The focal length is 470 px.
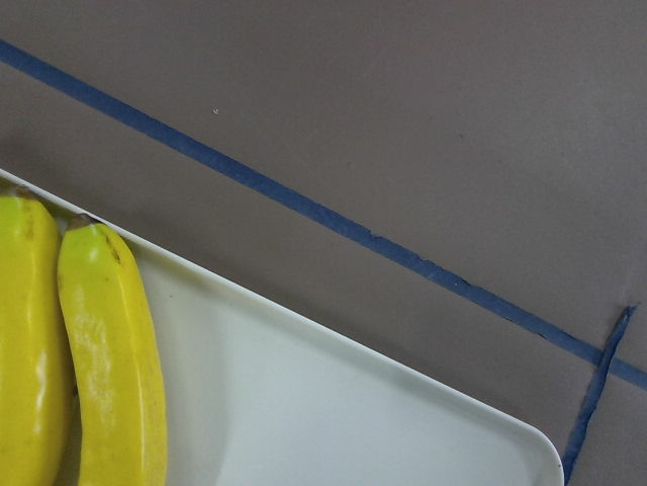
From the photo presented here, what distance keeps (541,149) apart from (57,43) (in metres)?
0.281

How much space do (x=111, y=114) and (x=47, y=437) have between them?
0.158 metres

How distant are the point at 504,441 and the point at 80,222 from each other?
10.00 inches

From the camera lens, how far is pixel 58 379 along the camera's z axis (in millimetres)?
204

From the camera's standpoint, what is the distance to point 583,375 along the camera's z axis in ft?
0.934

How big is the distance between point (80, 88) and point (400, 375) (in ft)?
0.752

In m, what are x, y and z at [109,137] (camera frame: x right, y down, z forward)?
(-0.112, -0.057, 0.246)

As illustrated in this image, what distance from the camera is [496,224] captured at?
28.1 centimetres

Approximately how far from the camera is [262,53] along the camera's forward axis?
0.263 m

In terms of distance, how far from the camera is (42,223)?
0.211m

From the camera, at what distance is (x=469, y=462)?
265 mm

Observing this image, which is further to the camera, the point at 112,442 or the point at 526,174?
the point at 526,174

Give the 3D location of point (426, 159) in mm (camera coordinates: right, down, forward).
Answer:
(60, -51, 276)

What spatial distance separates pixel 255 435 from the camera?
0.247 meters

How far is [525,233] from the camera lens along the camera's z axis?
0.284m

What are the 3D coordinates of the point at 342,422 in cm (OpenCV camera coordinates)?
(1.0, 9.6, 25.5)

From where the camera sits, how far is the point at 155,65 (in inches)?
9.95

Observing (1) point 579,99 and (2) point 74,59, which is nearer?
(2) point 74,59

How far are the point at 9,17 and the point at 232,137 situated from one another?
0.419ft

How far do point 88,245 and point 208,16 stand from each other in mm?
142

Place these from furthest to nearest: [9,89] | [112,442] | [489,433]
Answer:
[489,433] > [9,89] > [112,442]

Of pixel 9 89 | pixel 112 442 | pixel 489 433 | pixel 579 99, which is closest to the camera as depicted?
pixel 112 442

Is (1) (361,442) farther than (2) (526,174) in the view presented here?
No
